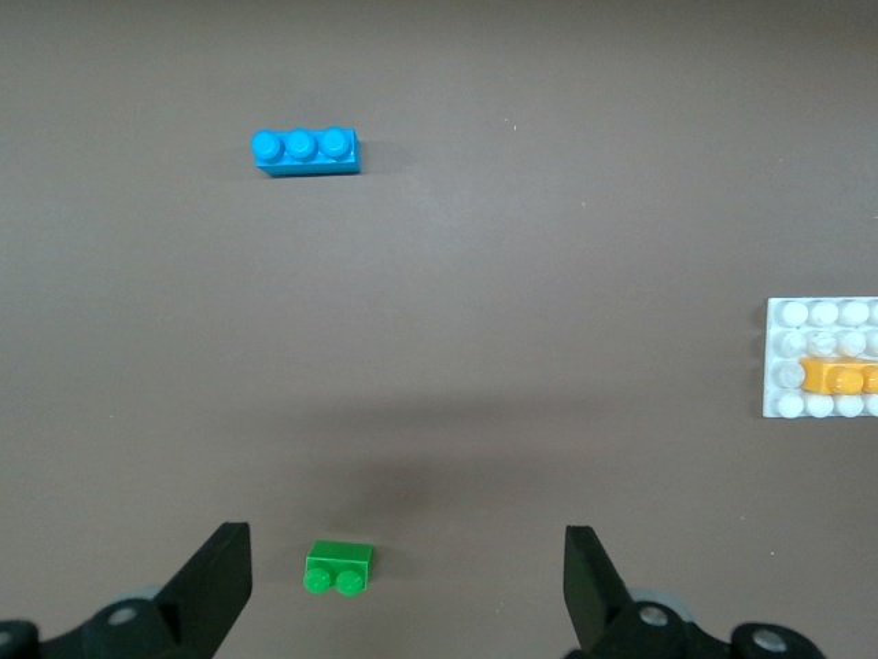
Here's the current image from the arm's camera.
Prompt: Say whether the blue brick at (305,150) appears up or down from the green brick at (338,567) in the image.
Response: up

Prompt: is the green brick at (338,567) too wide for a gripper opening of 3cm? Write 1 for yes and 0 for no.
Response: 1

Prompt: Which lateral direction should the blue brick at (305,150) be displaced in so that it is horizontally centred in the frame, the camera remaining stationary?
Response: right

